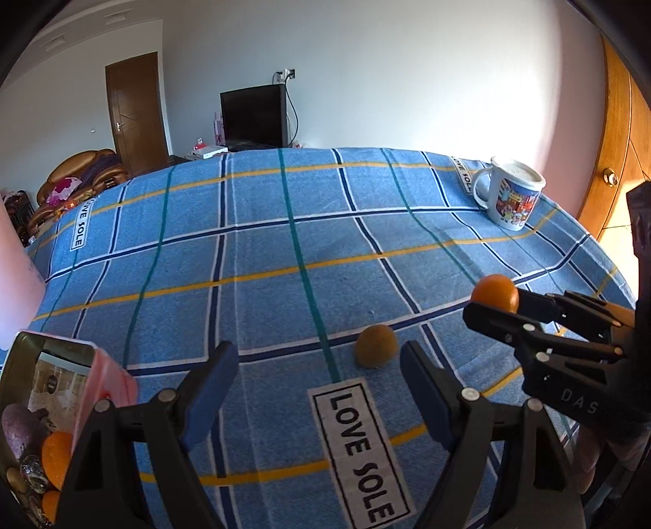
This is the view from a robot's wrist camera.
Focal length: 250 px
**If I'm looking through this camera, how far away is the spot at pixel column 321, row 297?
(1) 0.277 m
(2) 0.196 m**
2

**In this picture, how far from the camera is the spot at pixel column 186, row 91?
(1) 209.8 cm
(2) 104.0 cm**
1

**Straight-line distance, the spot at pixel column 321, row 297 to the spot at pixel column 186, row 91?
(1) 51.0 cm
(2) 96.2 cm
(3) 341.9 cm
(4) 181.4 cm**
3

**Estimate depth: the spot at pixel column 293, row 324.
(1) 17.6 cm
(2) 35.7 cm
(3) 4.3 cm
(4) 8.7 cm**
1

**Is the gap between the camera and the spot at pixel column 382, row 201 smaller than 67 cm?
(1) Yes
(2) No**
1

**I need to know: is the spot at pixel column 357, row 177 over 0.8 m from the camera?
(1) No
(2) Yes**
1

